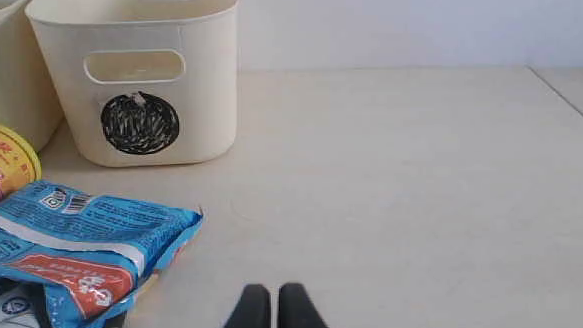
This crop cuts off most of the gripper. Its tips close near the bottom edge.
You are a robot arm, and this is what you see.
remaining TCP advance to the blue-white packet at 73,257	0.174 metres
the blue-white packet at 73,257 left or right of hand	Left
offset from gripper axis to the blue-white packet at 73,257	0.126 metres left, then 0.077 metres down
